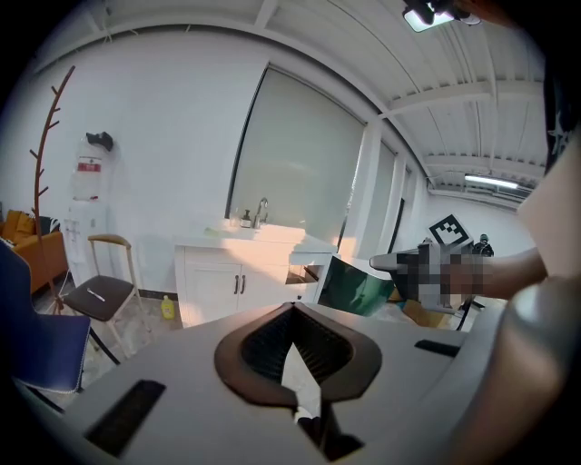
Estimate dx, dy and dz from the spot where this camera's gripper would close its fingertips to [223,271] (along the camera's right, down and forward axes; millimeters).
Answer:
(-363, 154, 560)

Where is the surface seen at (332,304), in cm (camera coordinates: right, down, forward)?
(45.4, 78.8, 134.7)

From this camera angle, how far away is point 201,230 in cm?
72.3

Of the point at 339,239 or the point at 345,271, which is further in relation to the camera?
the point at 339,239

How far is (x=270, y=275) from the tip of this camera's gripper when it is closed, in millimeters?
737

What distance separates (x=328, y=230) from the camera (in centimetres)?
172.3

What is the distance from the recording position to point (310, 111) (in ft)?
4.170

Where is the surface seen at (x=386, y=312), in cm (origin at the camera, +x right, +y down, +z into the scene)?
(123.3, 104.6, 140.6)

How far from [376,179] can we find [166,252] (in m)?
2.845

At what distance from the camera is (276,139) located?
1.207 metres

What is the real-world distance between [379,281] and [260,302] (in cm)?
97.9

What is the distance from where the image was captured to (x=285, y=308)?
96 millimetres

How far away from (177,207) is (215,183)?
13.90 inches

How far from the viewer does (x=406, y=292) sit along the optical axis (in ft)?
0.718

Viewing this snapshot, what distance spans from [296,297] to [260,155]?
4.166ft

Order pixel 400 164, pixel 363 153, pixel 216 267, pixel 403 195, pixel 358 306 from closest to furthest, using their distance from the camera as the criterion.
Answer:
1. pixel 216 267
2. pixel 358 306
3. pixel 363 153
4. pixel 400 164
5. pixel 403 195

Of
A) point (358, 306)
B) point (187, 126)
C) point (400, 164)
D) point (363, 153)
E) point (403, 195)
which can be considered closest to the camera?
point (187, 126)

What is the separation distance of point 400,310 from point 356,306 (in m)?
1.130

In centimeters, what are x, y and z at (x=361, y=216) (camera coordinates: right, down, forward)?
(96.3, -20.9, 173.1)

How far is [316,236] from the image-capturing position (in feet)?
5.449

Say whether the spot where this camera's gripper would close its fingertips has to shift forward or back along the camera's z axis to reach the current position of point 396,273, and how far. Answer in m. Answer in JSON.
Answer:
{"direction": "forward", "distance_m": 0.115}

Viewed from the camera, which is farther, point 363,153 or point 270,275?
point 363,153

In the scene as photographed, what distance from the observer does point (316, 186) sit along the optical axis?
59.39 inches

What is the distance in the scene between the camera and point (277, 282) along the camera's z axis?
2.747 feet

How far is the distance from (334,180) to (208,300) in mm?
1723

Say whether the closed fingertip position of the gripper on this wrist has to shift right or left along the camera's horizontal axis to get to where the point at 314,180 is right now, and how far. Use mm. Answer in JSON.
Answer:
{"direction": "right", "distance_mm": 261}

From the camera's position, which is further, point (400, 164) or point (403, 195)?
point (403, 195)
